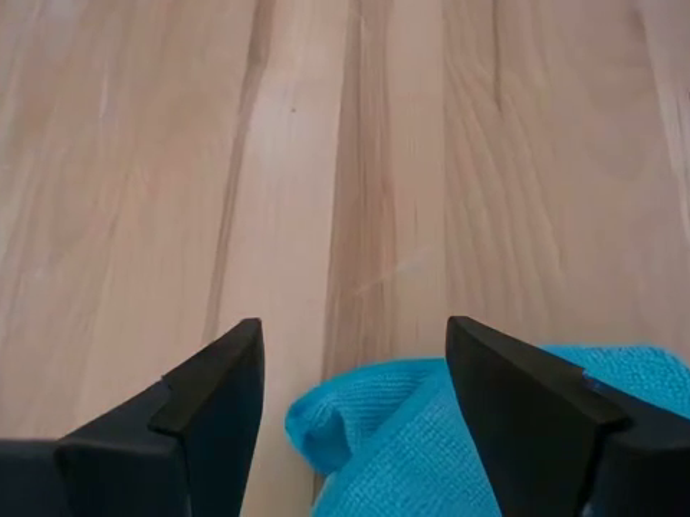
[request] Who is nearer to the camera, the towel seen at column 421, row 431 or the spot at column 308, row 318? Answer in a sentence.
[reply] The towel seen at column 421, row 431 is closest.
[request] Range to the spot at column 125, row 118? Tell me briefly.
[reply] Close to 22.7 cm.
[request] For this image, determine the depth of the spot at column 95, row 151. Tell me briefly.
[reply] Somewhere near 22.0 cm.
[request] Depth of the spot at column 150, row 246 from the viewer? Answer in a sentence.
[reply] It's 20.5 cm away.
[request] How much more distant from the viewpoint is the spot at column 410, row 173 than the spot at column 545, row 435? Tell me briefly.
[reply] Looks like 15.3 cm.
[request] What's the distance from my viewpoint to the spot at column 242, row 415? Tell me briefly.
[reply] Close to 8.7 cm.
